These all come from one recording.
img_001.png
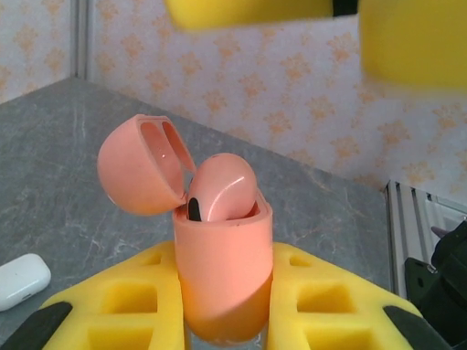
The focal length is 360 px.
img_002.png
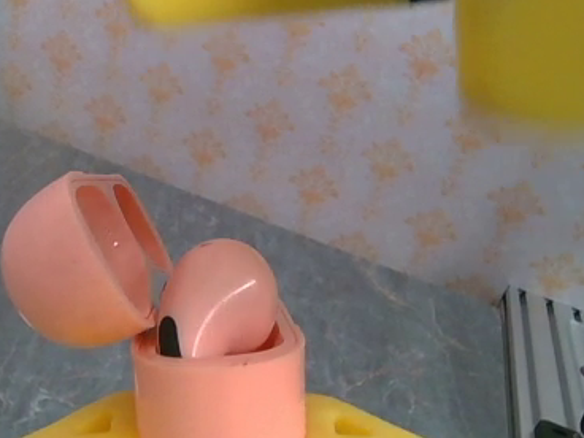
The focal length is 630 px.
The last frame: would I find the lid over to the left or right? left
